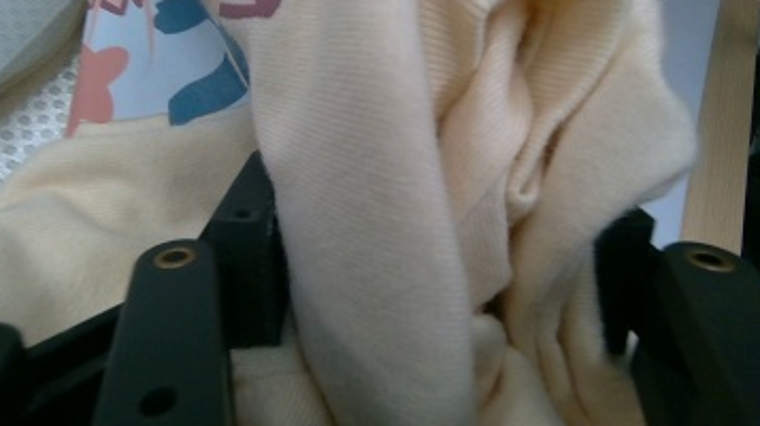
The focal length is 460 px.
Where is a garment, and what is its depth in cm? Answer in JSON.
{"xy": [467, 122], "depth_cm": 6.8}
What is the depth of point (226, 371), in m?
0.055
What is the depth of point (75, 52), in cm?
11.0
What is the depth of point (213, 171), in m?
0.099
